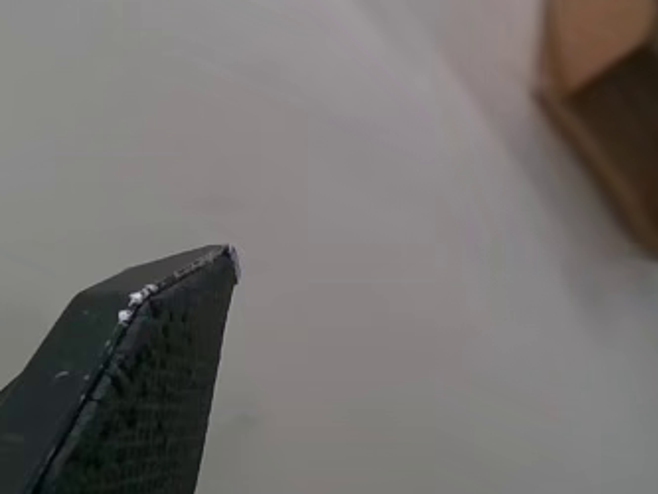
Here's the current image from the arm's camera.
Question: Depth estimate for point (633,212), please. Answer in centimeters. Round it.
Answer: 18 cm.

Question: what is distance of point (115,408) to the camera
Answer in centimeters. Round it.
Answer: 7 cm.

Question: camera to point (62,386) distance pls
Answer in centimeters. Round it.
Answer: 7 cm.

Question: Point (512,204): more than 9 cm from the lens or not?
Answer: Yes.

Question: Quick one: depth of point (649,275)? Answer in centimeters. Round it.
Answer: 19 cm.

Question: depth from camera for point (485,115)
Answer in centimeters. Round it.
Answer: 18 cm.

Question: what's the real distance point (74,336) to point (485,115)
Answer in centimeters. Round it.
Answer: 13 cm.

